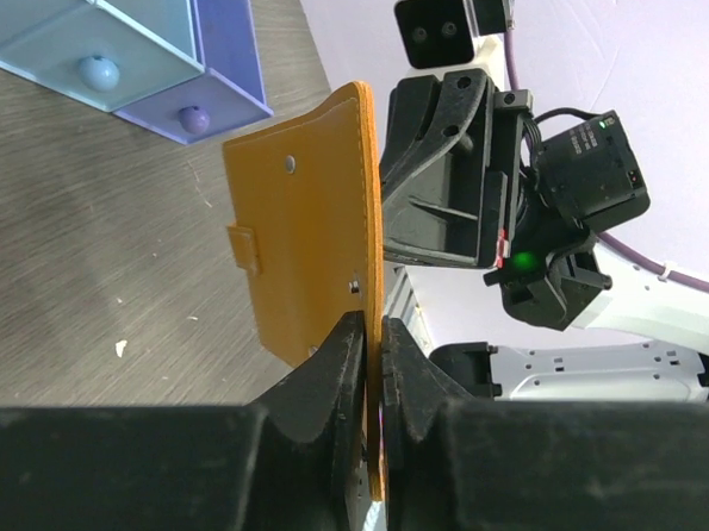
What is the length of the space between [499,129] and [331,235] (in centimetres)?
17.0

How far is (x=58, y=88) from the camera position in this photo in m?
0.296

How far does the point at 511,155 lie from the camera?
0.265 m

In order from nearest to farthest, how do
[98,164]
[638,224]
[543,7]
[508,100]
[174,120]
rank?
[508,100] → [98,164] → [174,120] → [543,7] → [638,224]

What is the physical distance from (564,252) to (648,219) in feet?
1.510

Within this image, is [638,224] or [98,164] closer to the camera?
[98,164]

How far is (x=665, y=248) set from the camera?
71.6 cm

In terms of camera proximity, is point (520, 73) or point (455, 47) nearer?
point (455, 47)

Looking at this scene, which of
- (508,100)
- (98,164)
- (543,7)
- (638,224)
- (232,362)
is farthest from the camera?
(638,224)

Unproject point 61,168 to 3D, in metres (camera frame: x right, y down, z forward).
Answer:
(-0.162, -0.054, 0.290)

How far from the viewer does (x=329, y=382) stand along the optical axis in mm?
92

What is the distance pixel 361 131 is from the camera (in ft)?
0.378

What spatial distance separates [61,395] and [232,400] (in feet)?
0.447

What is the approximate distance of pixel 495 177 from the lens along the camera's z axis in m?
0.257

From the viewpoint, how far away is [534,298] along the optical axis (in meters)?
0.359

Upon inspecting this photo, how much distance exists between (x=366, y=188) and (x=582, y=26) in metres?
0.657

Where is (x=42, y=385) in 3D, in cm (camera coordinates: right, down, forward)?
(-14.9, 5.7, 25.3)

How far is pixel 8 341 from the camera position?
0.797 feet

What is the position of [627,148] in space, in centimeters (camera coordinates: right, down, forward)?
(16.3, -7.0, 29.6)

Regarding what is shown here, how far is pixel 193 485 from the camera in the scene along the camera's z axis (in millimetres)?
32

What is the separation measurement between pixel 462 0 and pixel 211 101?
17.0cm

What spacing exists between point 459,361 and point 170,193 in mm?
317

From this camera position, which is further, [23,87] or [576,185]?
[576,185]
